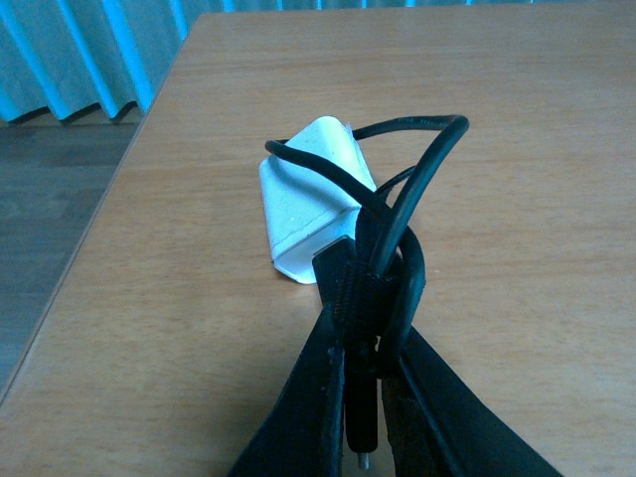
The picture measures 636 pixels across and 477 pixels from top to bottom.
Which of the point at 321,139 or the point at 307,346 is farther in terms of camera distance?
the point at 321,139

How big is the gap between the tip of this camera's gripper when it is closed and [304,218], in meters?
0.042

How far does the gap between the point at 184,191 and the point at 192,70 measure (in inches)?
5.68

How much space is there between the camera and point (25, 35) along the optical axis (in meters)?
1.072

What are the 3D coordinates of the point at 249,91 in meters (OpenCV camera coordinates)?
(-0.044, -0.098, 0.254)

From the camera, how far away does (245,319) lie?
0.131 metres

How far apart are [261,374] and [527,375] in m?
0.079

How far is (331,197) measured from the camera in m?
0.125

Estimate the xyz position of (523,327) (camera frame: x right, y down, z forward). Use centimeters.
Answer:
(6.7, 2.7, 12.9)

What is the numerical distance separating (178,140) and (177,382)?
0.141 m

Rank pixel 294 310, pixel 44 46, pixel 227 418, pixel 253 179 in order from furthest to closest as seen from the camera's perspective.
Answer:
pixel 44 46 → pixel 253 179 → pixel 294 310 → pixel 227 418

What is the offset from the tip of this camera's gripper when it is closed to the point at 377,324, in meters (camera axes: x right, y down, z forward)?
(0.003, -0.006, -0.023)

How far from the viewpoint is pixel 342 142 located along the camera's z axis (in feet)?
0.467

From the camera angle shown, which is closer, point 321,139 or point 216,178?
point 321,139

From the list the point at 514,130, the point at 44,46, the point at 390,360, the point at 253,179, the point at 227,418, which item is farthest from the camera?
the point at 44,46

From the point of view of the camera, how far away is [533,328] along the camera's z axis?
0.129 metres

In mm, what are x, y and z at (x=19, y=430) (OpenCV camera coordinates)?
(-81, 50, 106)

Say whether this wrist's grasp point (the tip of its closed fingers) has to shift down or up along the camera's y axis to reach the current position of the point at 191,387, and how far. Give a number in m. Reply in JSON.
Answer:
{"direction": "down", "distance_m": 0.020}

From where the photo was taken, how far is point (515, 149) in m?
0.203

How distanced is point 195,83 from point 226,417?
0.226m

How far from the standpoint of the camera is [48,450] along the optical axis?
0.337 feet

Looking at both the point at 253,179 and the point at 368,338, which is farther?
the point at 253,179

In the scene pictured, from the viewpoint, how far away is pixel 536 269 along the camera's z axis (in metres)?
0.146

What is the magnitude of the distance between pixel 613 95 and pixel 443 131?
229 mm

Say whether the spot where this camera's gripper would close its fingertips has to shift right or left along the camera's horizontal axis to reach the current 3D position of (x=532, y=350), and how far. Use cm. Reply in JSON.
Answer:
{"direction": "right", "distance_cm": 5.8}

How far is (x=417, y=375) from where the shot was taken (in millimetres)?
73

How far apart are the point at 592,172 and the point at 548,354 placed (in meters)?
0.113
